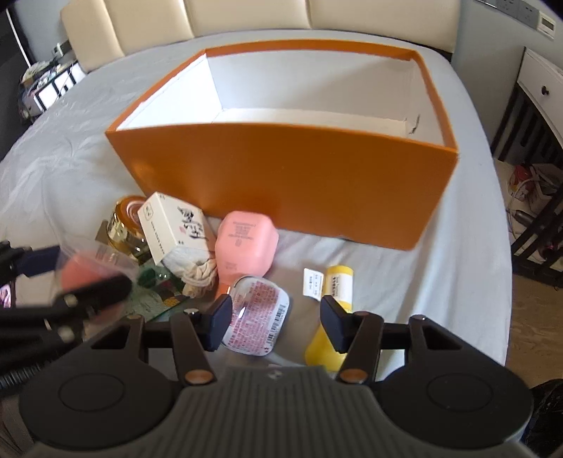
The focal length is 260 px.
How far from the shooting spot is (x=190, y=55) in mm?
638

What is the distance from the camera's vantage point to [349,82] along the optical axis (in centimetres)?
29.3

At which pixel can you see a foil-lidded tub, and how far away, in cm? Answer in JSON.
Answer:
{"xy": [256, 317], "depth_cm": 18.4}

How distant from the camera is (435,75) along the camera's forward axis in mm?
417

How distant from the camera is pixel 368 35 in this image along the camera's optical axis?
1.889 feet

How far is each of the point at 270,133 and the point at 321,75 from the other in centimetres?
21.4

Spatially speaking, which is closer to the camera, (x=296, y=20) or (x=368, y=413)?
(x=368, y=413)

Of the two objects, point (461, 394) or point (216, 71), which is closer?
point (461, 394)

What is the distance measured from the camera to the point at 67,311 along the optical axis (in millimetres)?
87

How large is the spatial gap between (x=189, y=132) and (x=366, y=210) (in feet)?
0.468

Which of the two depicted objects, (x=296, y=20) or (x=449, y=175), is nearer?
(x=449, y=175)

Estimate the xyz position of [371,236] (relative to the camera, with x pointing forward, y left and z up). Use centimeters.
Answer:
(21.4, -7.8, 0.1)

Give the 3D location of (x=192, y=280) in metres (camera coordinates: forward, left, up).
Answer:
(0.195, 0.067, -0.033)

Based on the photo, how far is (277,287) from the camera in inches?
7.78

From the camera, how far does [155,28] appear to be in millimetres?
742

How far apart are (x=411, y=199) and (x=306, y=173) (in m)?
0.076

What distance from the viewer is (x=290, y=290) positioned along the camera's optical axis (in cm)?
21.6

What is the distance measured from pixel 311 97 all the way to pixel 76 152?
0.497m

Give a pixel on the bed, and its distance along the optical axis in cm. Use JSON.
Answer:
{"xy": [70, 165], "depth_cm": 39.9}

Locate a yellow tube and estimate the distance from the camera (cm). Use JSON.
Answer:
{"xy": [323, 349], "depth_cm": 16.6}
